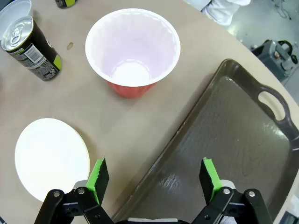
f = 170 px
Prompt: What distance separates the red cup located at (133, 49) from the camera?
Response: 231 millimeters

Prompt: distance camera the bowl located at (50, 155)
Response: 188 millimeters

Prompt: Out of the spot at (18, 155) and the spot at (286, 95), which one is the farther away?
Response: The spot at (286, 95)

